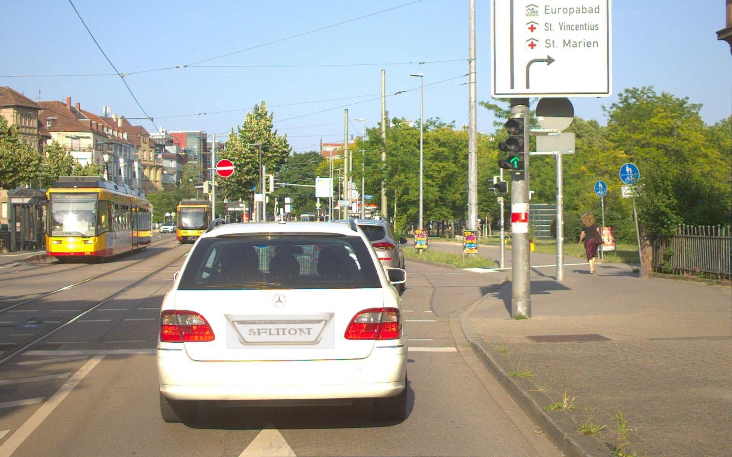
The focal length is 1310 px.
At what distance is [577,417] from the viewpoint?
927 centimetres

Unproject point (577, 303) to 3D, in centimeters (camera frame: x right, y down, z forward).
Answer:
(370, 137, 2267)

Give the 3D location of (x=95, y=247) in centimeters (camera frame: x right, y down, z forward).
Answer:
(-1041, 91, 5074)

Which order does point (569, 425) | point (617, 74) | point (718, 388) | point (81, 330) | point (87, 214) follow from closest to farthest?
point (569, 425) < point (718, 388) < point (81, 330) < point (617, 74) < point (87, 214)

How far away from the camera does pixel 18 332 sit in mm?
17824

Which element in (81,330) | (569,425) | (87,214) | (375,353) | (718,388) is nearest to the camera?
(375,353)

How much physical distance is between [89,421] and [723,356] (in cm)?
634

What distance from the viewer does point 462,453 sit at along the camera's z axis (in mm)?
8545

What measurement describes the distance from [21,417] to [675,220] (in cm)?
2253

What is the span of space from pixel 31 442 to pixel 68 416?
41.3 inches

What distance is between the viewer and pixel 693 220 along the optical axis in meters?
29.4

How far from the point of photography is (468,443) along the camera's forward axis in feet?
29.3

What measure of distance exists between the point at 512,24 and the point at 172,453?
41.2 ft

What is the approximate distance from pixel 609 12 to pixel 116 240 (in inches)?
1380

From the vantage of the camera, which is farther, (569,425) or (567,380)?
(567,380)

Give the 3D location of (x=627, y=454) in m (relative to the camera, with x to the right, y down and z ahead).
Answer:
(1.59, 1.38, 7.85)

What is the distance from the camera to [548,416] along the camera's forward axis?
9.40 m

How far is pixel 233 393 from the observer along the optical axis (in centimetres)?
828

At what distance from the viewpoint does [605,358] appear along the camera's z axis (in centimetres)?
1286

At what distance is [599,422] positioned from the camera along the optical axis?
8.78 m

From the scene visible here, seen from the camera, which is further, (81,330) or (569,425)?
(81,330)

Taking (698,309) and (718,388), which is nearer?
(718,388)

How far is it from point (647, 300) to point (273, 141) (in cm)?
3551
